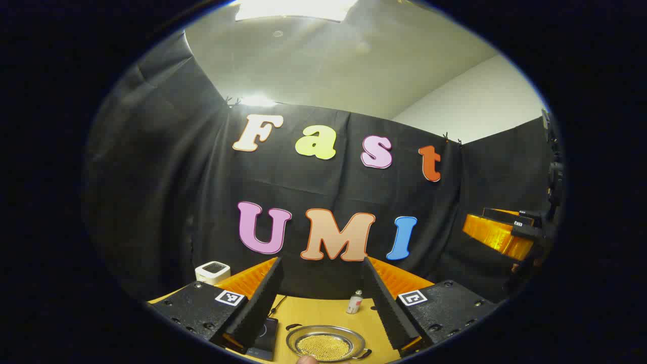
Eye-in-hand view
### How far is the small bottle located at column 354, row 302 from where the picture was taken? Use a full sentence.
In camera coordinates, the small bottle located at column 354, row 302 has a depth of 0.549 m.

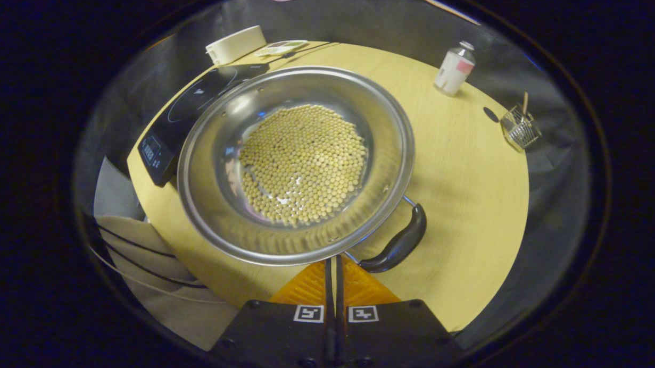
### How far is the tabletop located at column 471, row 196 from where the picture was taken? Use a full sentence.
In camera coordinates, the tabletop located at column 471, row 196 has a depth of 0.202 m.

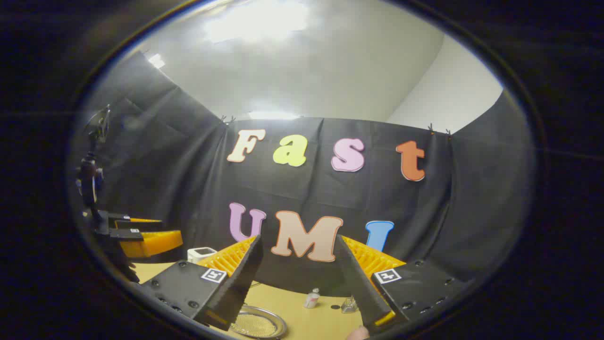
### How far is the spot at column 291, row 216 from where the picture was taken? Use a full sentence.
In camera coordinates, the spot at column 291, row 216 has a depth of 0.778 m.

